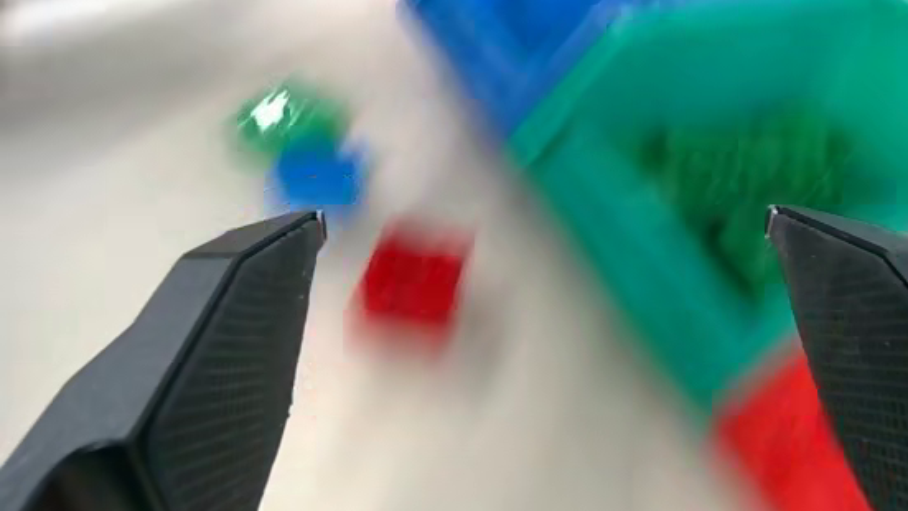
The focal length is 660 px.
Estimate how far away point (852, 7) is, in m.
0.269
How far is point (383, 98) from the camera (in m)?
0.310
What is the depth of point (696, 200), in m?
0.243
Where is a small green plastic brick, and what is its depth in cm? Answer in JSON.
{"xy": [287, 116], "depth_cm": 26.7}
